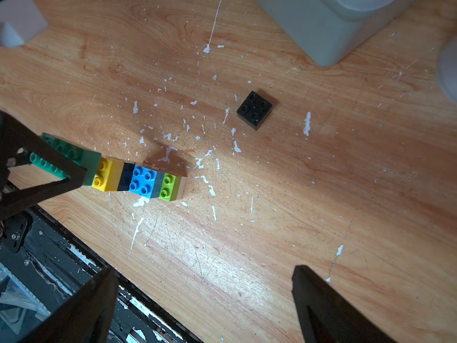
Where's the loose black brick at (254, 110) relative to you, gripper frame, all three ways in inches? 2.4 in right, 1.6 in up and 7.1 in forward, gripper frame.
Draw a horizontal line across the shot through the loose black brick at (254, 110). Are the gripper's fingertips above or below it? The gripper's fingertips appear below the loose black brick at (254, 110) in the shot.
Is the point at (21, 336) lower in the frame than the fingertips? Yes.
